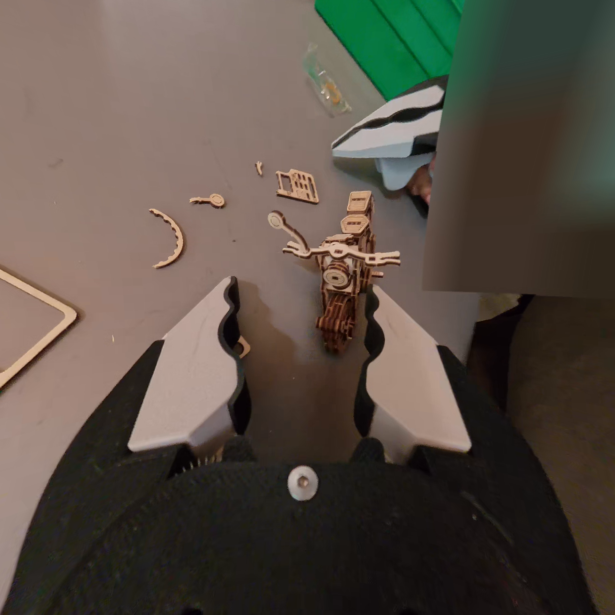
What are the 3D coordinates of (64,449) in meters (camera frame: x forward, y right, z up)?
(0.097, -0.092, -0.054)

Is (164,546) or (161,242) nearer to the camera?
(164,546)

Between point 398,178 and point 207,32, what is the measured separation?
201 millimetres

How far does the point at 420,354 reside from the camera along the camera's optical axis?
8.5cm

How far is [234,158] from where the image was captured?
18.5 centimetres

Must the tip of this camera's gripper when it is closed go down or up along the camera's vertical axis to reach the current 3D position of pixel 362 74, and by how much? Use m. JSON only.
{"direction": "up", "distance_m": 0.295}

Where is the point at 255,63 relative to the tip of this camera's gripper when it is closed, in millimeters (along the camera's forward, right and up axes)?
(80, -47, 206)

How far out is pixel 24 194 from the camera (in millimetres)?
117

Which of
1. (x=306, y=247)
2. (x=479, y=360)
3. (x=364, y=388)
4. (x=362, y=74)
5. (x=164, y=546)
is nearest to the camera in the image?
(x=164, y=546)

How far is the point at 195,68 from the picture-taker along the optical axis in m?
0.194

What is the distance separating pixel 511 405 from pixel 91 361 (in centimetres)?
29.8

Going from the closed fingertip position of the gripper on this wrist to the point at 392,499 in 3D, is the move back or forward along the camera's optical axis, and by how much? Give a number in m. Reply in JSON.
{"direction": "back", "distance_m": 0.105}

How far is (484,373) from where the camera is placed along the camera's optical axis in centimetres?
25.2

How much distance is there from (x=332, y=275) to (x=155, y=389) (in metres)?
0.094

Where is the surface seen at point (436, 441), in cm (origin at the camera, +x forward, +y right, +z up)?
(6.1, 3.1, -3.2)

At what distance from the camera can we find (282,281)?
17.3 centimetres

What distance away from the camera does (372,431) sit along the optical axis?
0.074 m

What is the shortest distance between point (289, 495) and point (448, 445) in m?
0.039

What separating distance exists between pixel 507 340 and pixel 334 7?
44.3cm

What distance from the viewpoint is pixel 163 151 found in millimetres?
159

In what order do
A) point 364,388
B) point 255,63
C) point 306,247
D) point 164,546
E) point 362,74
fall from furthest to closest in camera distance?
point 362,74, point 255,63, point 306,247, point 364,388, point 164,546

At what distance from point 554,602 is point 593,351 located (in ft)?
0.787

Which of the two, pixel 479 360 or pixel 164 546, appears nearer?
pixel 164 546

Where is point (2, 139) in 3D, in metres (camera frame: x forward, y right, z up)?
(0.119, -0.141, 0.077)

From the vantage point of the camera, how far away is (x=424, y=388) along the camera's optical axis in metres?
0.074

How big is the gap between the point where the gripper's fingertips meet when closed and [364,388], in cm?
8.8

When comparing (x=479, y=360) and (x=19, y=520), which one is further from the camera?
(x=479, y=360)
